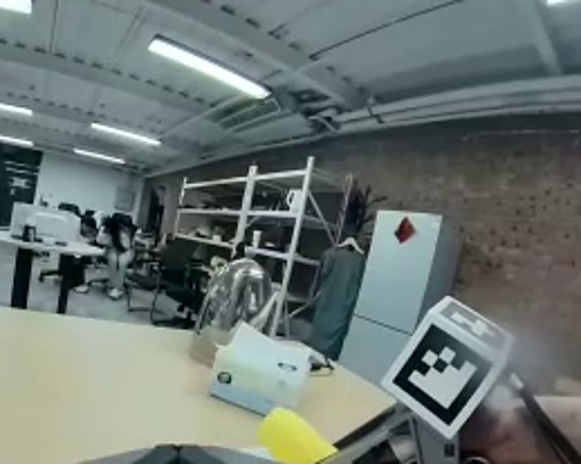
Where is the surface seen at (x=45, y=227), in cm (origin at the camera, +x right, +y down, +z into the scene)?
(-163.8, -8.2, 191.2)

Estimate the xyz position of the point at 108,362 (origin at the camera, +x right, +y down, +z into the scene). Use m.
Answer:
(-0.288, 0.212, 0.467)

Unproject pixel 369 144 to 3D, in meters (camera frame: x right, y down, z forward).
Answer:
(0.838, -0.915, 3.740)

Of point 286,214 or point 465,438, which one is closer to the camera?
point 465,438

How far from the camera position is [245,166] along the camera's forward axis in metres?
5.149

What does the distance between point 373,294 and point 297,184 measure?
5.447 feet

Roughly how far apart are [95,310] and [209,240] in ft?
5.983

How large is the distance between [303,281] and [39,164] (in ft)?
14.376

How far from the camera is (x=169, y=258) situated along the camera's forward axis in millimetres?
3574

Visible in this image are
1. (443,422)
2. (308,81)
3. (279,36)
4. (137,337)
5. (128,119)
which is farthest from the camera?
(128,119)

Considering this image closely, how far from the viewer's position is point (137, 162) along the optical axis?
5.016 metres

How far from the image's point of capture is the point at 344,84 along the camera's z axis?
351.2cm

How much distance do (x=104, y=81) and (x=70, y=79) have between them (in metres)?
0.567

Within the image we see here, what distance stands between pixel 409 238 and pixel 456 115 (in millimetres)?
1247

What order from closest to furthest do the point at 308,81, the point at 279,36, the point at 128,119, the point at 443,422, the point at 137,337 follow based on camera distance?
the point at 443,422 < the point at 137,337 < the point at 279,36 < the point at 308,81 < the point at 128,119

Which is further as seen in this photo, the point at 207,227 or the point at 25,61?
the point at 207,227

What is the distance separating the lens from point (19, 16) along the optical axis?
235.6 centimetres

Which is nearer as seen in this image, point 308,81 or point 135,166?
point 308,81

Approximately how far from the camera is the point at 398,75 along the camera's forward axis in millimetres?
3230

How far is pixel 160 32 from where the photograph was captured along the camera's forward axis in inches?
113.03

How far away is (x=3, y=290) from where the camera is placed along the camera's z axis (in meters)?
2.711

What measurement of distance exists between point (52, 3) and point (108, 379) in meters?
3.424

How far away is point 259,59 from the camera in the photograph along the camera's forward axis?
3287 millimetres
